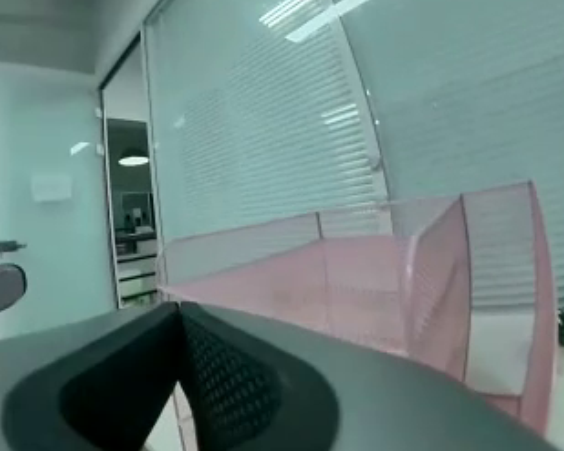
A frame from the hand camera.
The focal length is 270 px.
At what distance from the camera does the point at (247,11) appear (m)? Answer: 0.846 m or so.
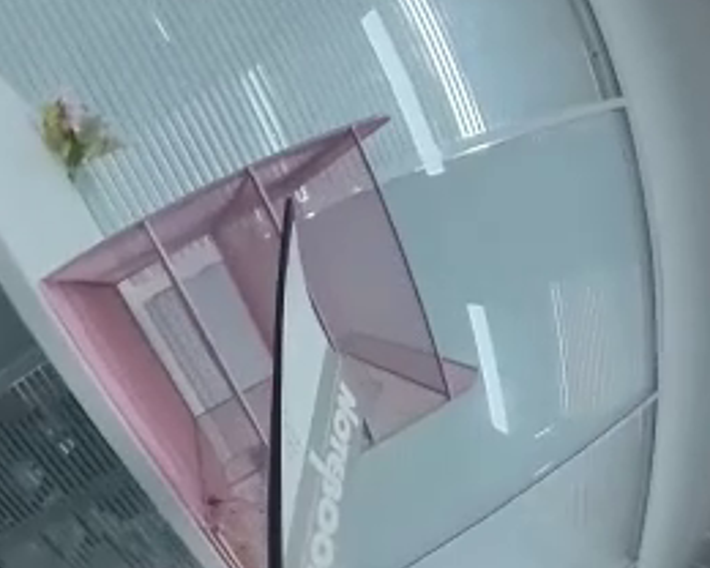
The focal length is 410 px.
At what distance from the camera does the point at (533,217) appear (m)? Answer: 1.190 m or so.
